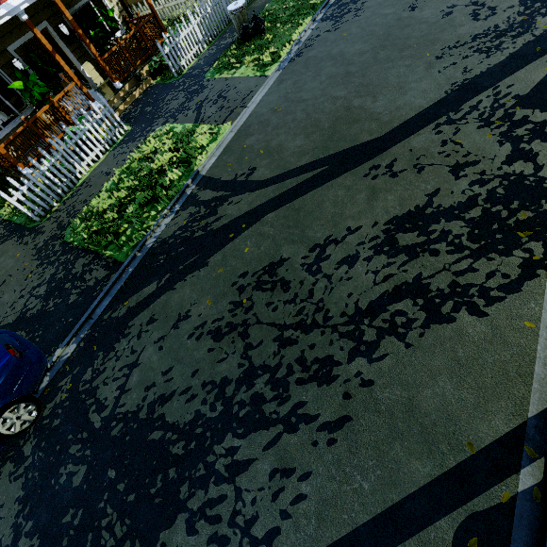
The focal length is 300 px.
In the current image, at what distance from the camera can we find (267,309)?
15.2 ft

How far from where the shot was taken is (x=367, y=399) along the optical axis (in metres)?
3.51

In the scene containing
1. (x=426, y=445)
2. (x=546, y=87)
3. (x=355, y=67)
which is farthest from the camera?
(x=355, y=67)

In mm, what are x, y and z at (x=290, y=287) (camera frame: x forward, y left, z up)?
(4713, -262, -219)

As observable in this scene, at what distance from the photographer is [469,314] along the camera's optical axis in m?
3.62

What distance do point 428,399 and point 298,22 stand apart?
40.0 feet

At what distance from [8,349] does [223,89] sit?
866cm

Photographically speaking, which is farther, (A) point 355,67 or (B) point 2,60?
(B) point 2,60

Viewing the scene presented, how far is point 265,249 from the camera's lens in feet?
17.4

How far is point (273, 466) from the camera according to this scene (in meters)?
3.47

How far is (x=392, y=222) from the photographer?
4.72 m

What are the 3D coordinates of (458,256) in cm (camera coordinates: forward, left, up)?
(405, -251, 22)

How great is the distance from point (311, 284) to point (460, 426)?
8.16 feet

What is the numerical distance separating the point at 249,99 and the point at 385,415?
857cm

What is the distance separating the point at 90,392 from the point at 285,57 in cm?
1021

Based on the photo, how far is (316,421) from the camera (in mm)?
3571

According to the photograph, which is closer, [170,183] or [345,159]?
[345,159]

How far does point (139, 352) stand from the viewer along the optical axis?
16.6ft

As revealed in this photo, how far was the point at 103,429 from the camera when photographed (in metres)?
4.50

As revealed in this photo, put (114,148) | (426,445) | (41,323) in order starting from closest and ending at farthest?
(426,445), (41,323), (114,148)

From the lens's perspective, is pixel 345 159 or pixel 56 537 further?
pixel 345 159

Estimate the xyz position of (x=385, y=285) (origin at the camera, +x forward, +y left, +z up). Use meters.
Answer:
(4.19, -1.57, -0.17)

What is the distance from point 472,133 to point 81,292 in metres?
8.06
